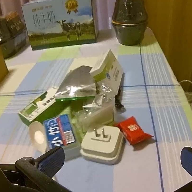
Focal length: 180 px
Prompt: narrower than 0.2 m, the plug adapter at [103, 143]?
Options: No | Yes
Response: Yes

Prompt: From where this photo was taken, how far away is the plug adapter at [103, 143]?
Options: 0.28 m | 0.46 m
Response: 0.28 m

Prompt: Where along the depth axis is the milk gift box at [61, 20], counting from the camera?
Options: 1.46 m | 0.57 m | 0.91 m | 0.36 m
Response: 0.57 m

